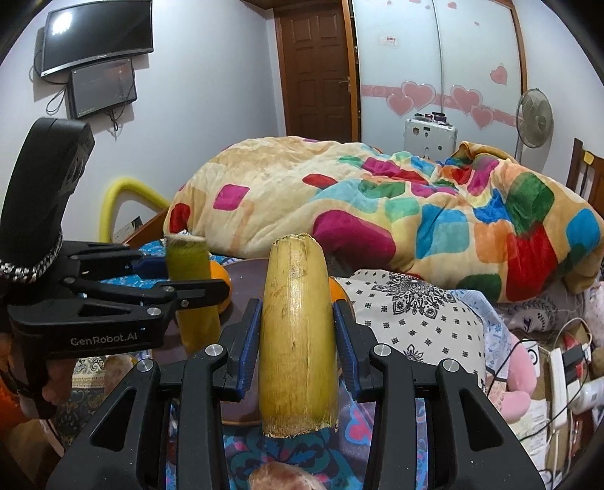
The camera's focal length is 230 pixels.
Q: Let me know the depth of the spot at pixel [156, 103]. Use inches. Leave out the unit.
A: 41.6
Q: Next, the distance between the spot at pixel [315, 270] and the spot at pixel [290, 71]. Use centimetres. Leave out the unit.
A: 282.3
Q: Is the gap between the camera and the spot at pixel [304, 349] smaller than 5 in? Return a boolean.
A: true
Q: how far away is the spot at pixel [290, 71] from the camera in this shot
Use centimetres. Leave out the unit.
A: 207.4
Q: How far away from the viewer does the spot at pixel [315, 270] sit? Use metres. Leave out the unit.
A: 0.121
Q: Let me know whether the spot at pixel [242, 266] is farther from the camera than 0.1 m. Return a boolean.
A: true
